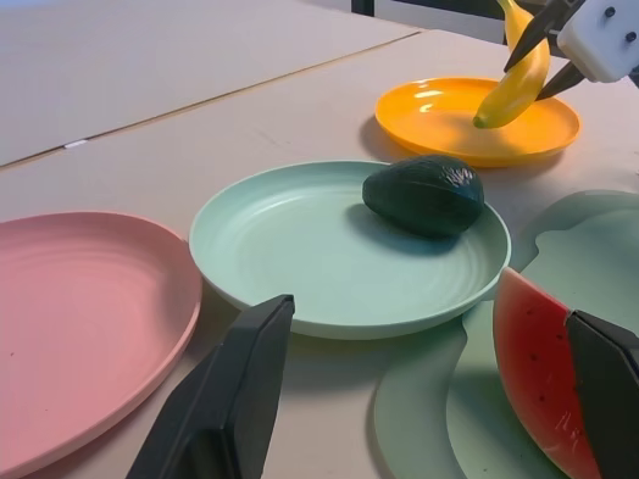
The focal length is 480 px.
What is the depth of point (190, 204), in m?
0.359
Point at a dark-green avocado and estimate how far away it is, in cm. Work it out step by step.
Position in the image: (423, 195)
Edges: (362, 196), (483, 196)
Span in pixels = 483 − 362 = 121 px
Actual span ≈ 8.2 cm
Distance from the camera = focal length × actual span ÷ span in pixels = 480 × 8.2 ÷ 121 = 32.5 cm
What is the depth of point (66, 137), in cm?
44.1
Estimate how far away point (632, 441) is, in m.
0.091
